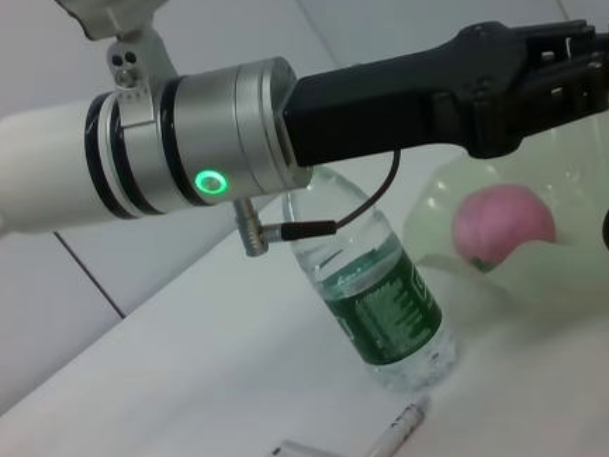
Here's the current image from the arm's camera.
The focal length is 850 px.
[request] Guess how far the peach at column 502, row 227 is from the lens. In cm, please. A rough figure will do.
[reply] about 55 cm
[request] For my depth test, please say which of the surface at column 575, row 231 and the surface at column 582, row 83 is the farther object.
[reply] the surface at column 575, row 231
[request] Give an estimate of the distance between the peach at column 502, row 227 and the surface at column 103, row 116. In cm, please. A rough figure will do.
[reply] about 28 cm
[request] How far back is the surface at column 131, row 293 relative to the surface at column 103, row 116, as seen by the camera in cm? A rough figure will do.
[reply] about 56 cm
[request] Report the point-to-point distance between the surface at column 575, row 231 and the surface at column 284, row 287. In cm, please. A rough figure will do.
[reply] about 28 cm
[request] Is the separation between the surface at column 369, row 141 and the camera under 70 cm?
[reply] yep
